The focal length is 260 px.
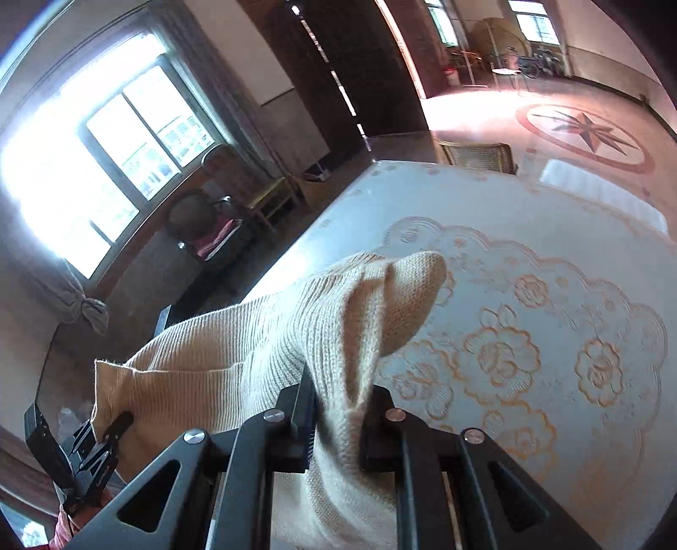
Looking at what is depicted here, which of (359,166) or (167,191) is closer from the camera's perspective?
(167,191)

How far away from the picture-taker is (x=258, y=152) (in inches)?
79.71

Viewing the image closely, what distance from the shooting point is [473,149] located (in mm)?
917

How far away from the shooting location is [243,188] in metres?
2.19

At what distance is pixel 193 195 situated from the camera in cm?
186.6

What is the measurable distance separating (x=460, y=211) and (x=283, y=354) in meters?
0.42

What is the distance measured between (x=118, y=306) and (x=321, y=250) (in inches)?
88.39

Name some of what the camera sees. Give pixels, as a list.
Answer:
- sweater [237, 351]

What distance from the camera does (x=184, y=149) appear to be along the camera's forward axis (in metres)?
1.81

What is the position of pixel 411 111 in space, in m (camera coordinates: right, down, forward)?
(0.874, -2.048, 2.260)

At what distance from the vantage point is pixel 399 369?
1.002ft

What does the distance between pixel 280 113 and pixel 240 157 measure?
63.1cm

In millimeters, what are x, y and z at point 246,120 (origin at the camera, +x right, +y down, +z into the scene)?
(-758, -1542, 1806)

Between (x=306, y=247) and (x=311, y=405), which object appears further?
(x=306, y=247)

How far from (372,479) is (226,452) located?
0.157 ft

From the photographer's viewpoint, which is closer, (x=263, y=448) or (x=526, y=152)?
(x=263, y=448)

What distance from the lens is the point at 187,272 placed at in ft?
6.93

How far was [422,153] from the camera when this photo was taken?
7.002 feet
